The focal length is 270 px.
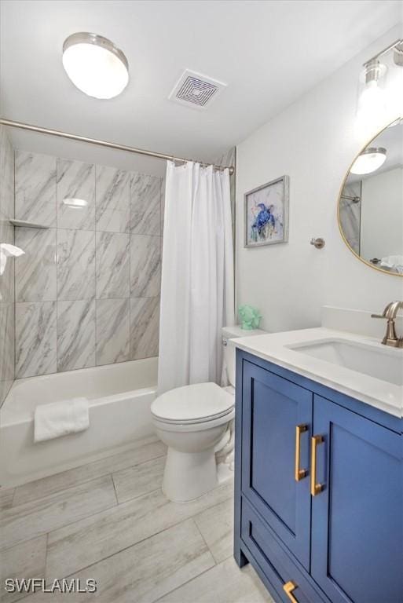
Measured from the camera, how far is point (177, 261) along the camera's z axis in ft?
6.42

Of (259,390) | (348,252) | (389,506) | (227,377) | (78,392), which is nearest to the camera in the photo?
(389,506)

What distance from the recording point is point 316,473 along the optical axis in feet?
2.36

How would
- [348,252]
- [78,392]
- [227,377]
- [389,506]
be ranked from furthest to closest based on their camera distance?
1. [78,392]
2. [227,377]
3. [348,252]
4. [389,506]

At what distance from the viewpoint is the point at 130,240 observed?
103 inches

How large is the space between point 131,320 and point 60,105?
1736 millimetres

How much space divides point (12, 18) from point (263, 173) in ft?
4.67

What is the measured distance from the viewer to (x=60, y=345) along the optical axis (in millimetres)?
2340

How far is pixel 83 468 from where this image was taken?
1701 mm

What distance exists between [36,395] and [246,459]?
1872mm

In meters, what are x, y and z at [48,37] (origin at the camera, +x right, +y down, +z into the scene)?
(-0.65, -1.12, 1.14)

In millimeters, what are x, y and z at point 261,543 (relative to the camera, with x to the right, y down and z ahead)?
(220, 881, 971)

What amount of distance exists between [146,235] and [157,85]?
1403 millimetres

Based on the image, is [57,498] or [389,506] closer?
[389,506]

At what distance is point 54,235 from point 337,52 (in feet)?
7.32

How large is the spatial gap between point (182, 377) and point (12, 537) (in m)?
1.18

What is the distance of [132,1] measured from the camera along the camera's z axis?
995mm

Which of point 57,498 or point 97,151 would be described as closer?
point 57,498

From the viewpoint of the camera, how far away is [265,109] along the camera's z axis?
5.36ft

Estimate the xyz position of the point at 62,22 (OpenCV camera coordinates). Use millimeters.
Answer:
(-556, -1117, 1069)

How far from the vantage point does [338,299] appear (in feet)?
4.44

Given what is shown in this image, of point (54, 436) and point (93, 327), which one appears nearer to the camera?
point (54, 436)

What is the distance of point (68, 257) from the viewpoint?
2350 mm
